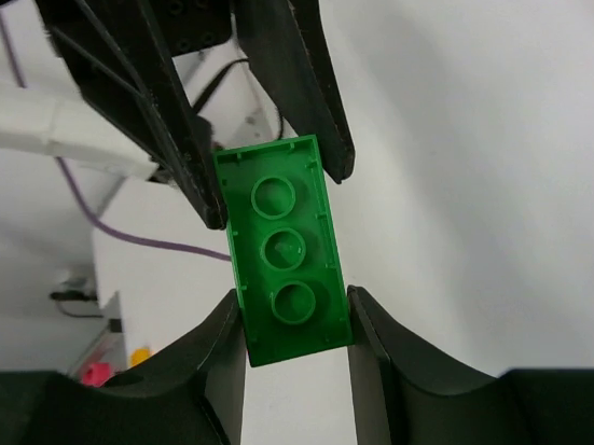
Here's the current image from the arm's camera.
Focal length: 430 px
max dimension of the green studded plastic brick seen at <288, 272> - 6.3 centimeters
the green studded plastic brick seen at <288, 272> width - 3.0 centimeters
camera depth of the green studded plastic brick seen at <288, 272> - 12.5 centimeters
